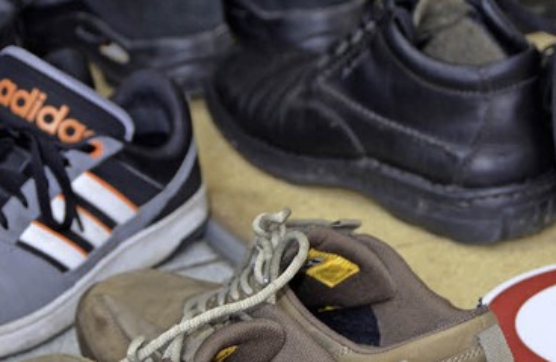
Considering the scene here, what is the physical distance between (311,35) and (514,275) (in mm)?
996

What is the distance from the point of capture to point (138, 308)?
182 cm

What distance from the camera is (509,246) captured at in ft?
7.49

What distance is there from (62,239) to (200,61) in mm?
928

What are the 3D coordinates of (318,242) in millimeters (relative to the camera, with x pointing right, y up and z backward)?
(46, -71, -1625)

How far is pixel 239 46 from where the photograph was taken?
116 inches

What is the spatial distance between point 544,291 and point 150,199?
0.63 m

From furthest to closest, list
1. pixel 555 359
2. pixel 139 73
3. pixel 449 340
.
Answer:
pixel 139 73, pixel 555 359, pixel 449 340

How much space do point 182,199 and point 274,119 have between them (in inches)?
13.7

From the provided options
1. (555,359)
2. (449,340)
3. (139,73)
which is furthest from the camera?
(139,73)

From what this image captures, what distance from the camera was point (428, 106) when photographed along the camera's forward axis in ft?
7.30

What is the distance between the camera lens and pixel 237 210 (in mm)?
2478

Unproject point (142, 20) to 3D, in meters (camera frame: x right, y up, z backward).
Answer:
(-0.28, 0.33, -2.94)

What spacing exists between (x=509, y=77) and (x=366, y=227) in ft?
1.32

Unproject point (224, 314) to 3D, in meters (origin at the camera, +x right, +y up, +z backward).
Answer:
(-0.06, -0.14, -1.51)

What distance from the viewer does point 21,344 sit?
206 cm

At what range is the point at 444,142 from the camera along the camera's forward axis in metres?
2.23

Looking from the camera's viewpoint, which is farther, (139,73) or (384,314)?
(139,73)

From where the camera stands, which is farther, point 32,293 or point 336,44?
point 336,44

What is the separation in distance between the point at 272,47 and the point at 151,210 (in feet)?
2.55

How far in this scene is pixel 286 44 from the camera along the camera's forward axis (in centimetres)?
304

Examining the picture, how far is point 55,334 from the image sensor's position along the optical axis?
2.10 meters

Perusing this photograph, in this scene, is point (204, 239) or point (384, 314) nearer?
point (384, 314)
